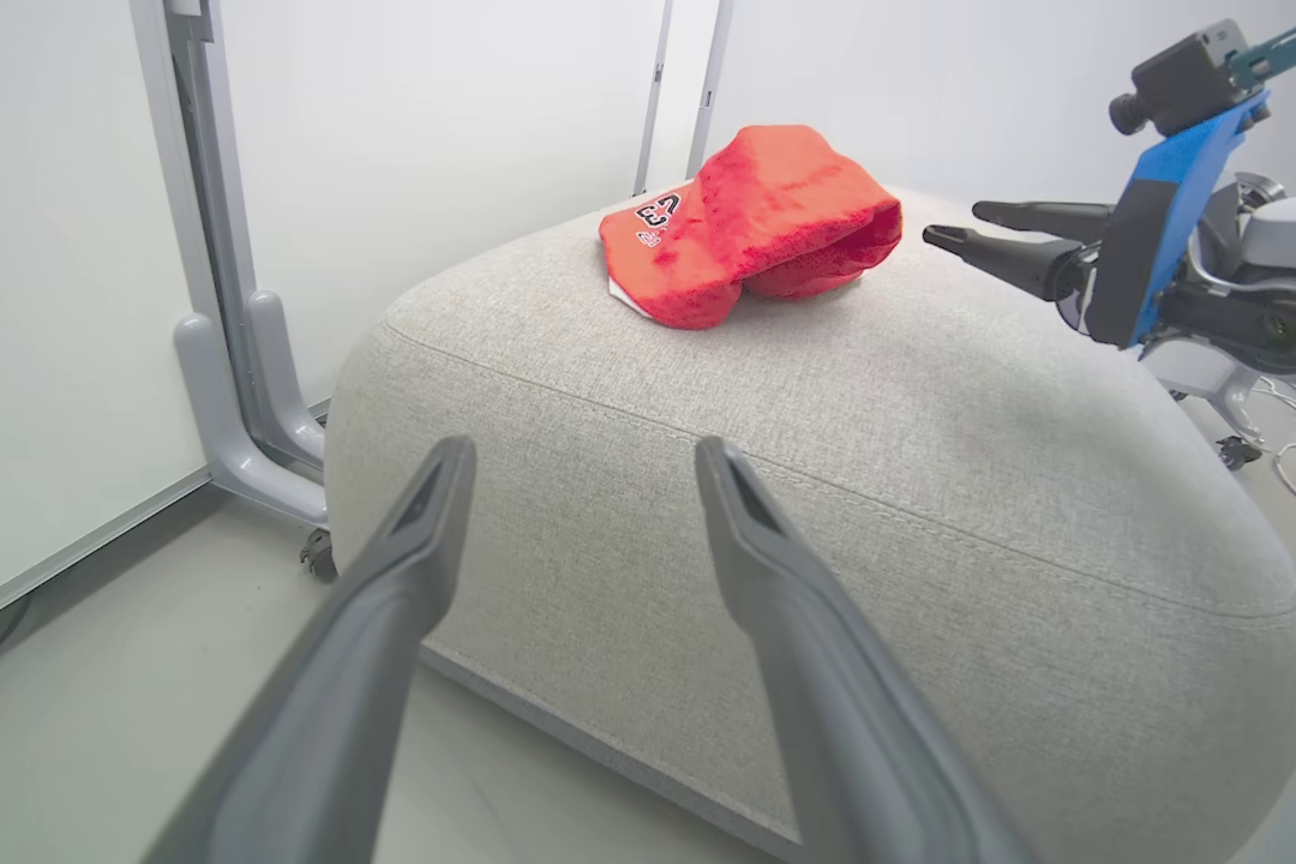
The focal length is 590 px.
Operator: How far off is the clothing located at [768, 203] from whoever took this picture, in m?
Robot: The depth is 0.315 m.
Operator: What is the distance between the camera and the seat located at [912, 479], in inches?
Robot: It's roughly 10.4 in from the lens.
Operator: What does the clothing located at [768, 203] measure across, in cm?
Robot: Best guess: 9.2 cm.
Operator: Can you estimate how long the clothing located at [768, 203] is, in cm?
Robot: 16.6 cm.
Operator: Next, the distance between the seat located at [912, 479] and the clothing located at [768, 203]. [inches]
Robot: Estimated: 6.3 in.
